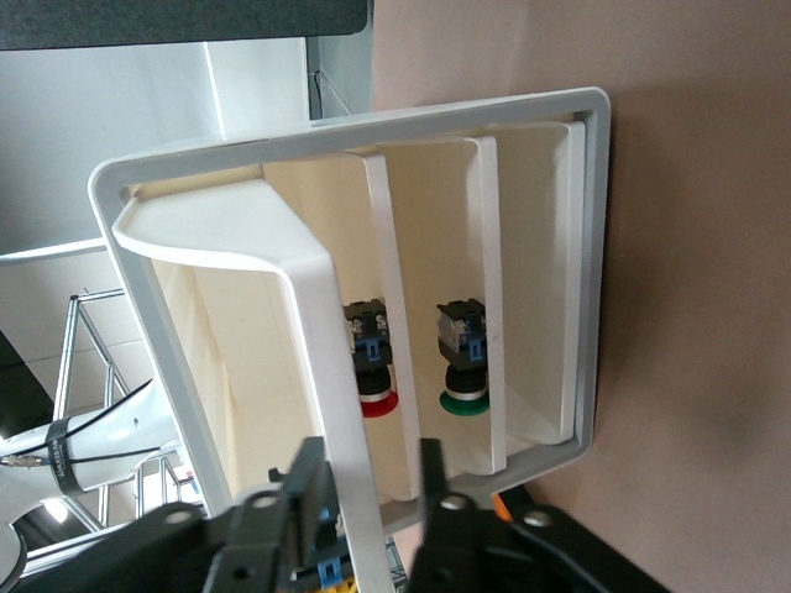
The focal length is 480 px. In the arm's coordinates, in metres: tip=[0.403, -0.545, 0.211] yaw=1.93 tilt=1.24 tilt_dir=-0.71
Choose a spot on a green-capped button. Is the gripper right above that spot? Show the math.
Green-capped button: pixel (465, 365)
Spot straight below the gripper: (789, 334)
Offset right in the image ≈ -0.118 m
Offset up in the image ≈ -0.073 m
Image right, in the arm's axes = (cos(yaw), sin(yaw)) = (cos(1.93), sin(1.93)) = (-0.352, 0.936)
Image up, in the arm's axes = (-sin(yaw), cos(yaw)) = (-0.936, -0.352)
Move = offset right · image right + offset up · image up = -0.118 · (-0.352, 0.936) + (-0.073) · (-0.936, -0.352) = (0.110, -0.085) m
Goal = tip + move = (0.403, -0.545) + (0.110, -0.085) = (0.513, -0.630) m
Distance to move = √(0.110² + (-0.085)²) = 0.139 m
Lined up (within 0.02 m)? 0.139 ≥ 0.02, so no
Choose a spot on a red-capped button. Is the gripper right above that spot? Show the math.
Red-capped button: pixel (372, 365)
Spot straight below the gripper: (789, 334)
Offset right in the image ≈ -0.138 m
Offset up in the image ≈ -0.069 m
Image right, in the arm's axes = (cos(yaw), sin(yaw)) = (cos(1.93), sin(1.93)) = (-0.352, 0.936)
Image up, in the arm's axes = (-sin(yaw), cos(yaw)) = (-0.936, -0.352)
Move = offset right · image right + offset up · image up = -0.138 · (-0.352, 0.936) + (-0.069) · (-0.936, -0.352) = (0.113, -0.105) m
Goal = tip + move = (0.403, -0.545) + (0.113, -0.105) = (0.516, -0.650) m
Distance to move = √(0.113² + (-0.105)²) = 0.154 m
Lined up (within 0.02 m)? 0.154 ≥ 0.02, so no
